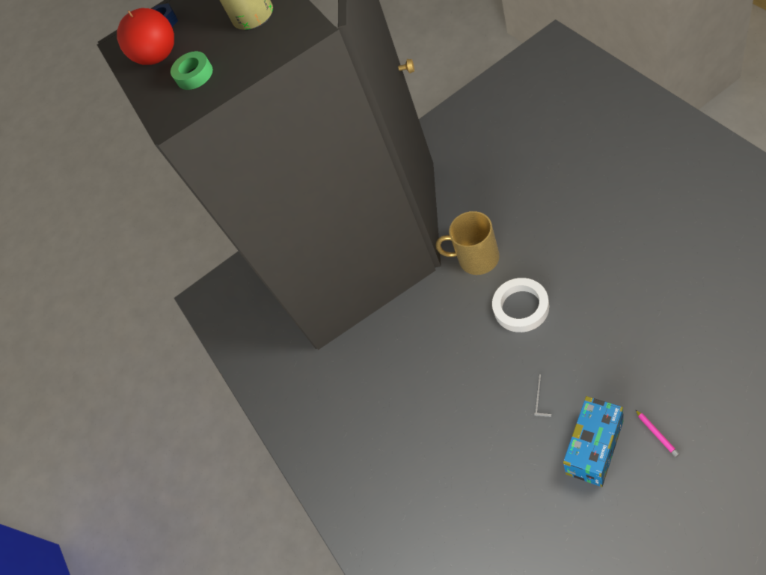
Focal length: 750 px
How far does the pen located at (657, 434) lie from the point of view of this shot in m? 1.29 m
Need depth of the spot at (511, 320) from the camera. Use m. 1.46 m
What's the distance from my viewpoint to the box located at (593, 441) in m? 1.26 m
